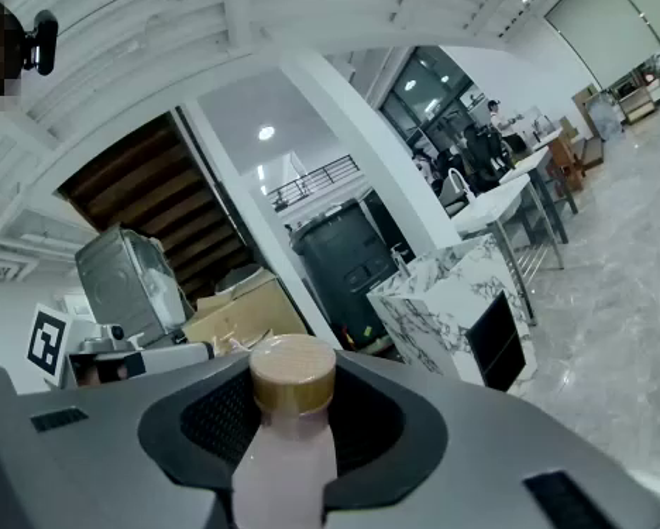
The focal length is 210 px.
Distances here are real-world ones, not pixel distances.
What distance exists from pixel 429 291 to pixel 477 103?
6381 mm

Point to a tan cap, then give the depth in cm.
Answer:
[292, 375], 8.3 cm

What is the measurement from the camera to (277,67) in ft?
4.42

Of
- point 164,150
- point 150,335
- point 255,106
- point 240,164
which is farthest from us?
point 240,164

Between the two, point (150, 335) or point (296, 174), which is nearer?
point (150, 335)

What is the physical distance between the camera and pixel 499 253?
79.6 centimetres

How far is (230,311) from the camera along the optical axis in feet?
3.05

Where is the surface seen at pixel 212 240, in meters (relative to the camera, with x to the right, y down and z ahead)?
(-1.472, -0.287, 2.417)

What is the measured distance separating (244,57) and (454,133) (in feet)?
20.96

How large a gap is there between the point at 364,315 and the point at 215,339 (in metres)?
0.92

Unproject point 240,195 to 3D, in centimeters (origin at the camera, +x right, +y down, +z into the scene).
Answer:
(-55.6, -43.1, 121.4)

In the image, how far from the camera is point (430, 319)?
696 mm

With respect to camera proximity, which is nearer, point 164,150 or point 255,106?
point 164,150

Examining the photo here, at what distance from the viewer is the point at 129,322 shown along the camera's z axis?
100.6cm

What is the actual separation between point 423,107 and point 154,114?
710.1cm

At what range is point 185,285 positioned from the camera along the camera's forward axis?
2.61 m

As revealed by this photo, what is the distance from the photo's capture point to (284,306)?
1.01 m

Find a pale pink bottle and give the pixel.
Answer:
(281,483)

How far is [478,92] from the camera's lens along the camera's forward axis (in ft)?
12.70
